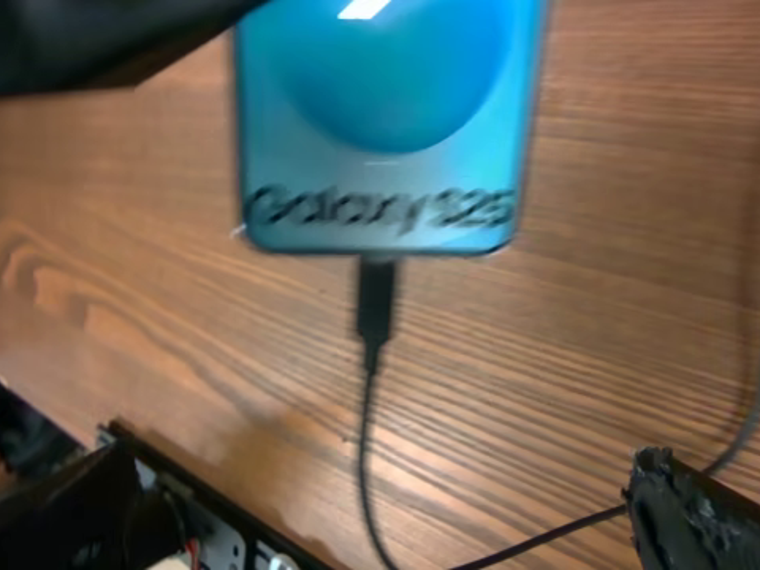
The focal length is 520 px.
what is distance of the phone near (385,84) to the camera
11.4 cm
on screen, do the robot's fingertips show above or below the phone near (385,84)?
below
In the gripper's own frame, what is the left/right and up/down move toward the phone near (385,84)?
right 0.0 cm, up 6.4 cm
